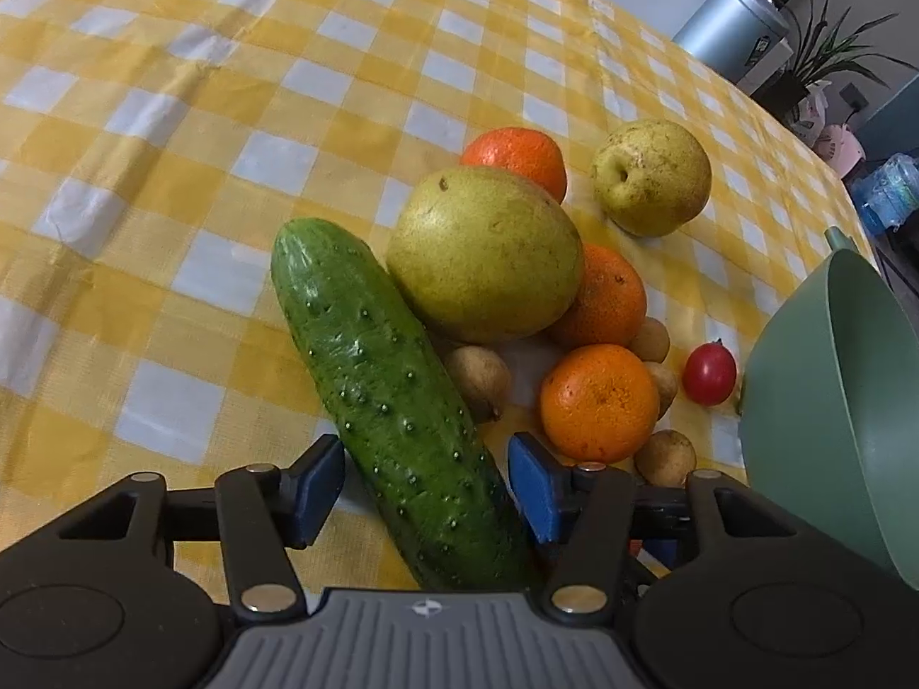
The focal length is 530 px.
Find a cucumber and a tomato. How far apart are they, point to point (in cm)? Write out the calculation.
Cucumber: pixel (406, 426), depth ≈ 14.0 cm
Tomato: pixel (708, 372), depth ≈ 22.4 cm
Offset across the image ≈ 13.9 cm
Depth offset = 22.4 - 14.0 = 8.4 cm
Straight-line distance = √(offset across the image² + depth offset²) = √(13.9² + 8.4²) = 16.2 cm
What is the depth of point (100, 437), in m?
0.137
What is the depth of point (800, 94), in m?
1.486
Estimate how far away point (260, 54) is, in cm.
22.8
